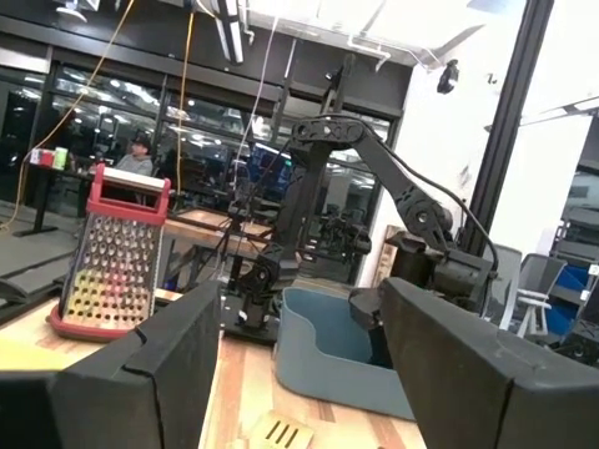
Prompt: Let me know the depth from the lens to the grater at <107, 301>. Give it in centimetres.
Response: Close to 60.5cm.

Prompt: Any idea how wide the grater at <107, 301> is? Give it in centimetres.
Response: 12.0cm or so.

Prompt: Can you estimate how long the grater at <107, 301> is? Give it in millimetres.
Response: Roughly 257mm at its longest.

